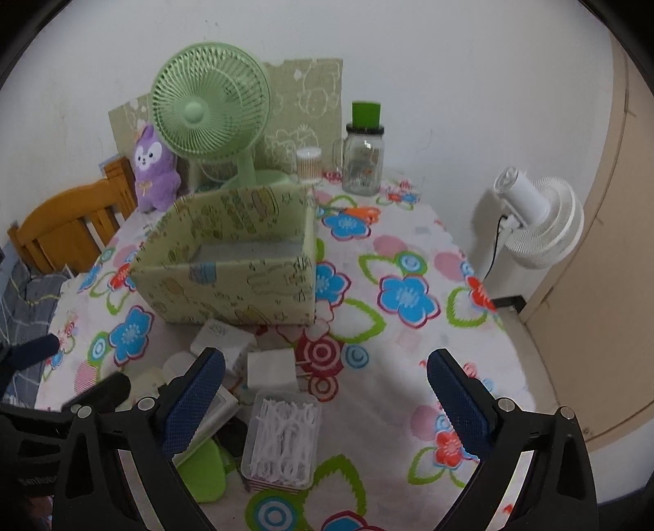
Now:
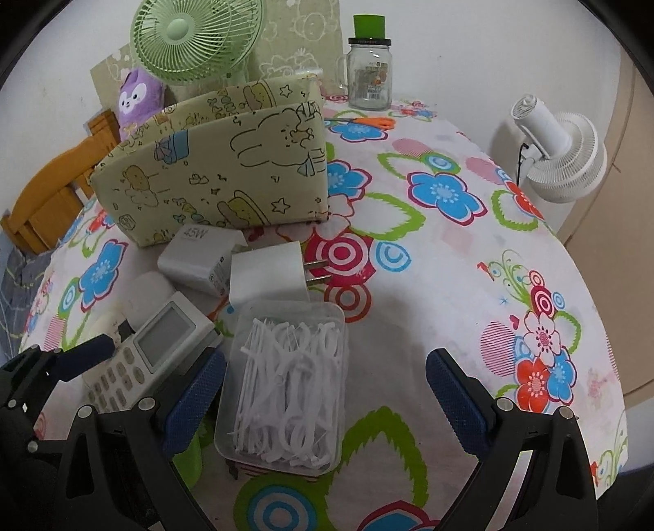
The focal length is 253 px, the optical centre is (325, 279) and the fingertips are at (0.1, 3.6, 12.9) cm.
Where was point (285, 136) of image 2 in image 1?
[286, 279]
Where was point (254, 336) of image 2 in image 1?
[263, 409]
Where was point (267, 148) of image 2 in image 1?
[273, 284]
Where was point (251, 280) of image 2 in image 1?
[262, 375]
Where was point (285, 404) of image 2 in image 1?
[281, 450]
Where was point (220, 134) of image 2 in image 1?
[239, 273]
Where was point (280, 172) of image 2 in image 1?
[281, 298]
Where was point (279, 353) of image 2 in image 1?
[278, 420]
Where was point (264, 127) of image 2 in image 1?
[271, 274]
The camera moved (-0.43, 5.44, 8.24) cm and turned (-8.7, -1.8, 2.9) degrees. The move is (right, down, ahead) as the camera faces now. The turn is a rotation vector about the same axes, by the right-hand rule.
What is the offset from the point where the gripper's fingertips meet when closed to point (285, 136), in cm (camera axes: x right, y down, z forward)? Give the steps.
Match in image 1: (286, 279)
Lens distortion: too large to triangulate
Depth by eye ≈ 13.3 cm
Right of the camera ≈ -2.4 cm
Down from the camera ≈ -8.6 cm
From the fingertips = (right, down, depth) - fingertips = (-2.4, -8.6, 13.3) - (0.1, 3.6, 12.9) = (-2.5, -12.2, 0.4) cm
Would closing now pinch that exact spot? no
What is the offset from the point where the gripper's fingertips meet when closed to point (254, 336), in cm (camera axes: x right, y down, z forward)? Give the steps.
Match in image 1: (263, 409)
Lens distortion: too large to triangulate
Depth by eye ≈ 13.1 cm
Right of the camera ≈ -3.8 cm
Down from the camera ≈ 3.1 cm
From the fingertips = (right, down, depth) - fingertips = (-3.8, 3.1, 13.1) - (0.1, 3.6, 12.9) = (-3.9, -0.5, 0.2) cm
Would closing now pinch that exact spot? maybe
